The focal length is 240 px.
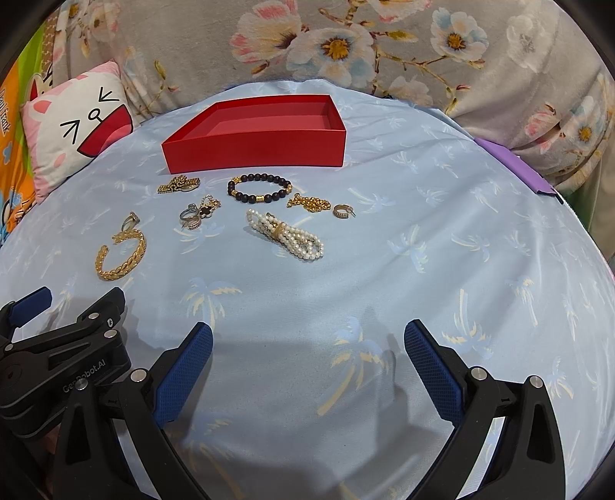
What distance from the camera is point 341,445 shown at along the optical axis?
90mm

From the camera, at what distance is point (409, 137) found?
0.384 metres

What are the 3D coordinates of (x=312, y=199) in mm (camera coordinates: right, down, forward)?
(4, -58, 228)

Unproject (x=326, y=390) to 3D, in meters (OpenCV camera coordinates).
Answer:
(0.009, 0.069, 0.111)

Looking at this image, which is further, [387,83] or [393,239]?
[387,83]

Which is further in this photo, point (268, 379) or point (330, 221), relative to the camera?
point (330, 221)

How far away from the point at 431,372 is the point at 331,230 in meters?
0.143

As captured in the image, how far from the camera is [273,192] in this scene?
24.1cm

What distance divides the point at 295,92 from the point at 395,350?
591 mm

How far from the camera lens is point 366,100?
1.495 feet

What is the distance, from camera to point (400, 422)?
0.097m

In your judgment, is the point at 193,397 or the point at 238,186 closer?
the point at 193,397

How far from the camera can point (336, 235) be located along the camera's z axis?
0.196 metres

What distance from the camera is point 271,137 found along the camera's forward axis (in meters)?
0.252

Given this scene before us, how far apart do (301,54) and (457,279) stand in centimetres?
59.4

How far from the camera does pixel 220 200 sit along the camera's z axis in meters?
0.230

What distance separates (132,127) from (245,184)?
1.787ft

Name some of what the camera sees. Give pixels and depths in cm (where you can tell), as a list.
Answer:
- pearl bracelet (286,234)
- gold chain (309,202)
- empty red box (253,148): 26.1 cm
- gold cuff bangle (121,255)
- cat-face cushion (73,127)
- floral blanket (346,50)
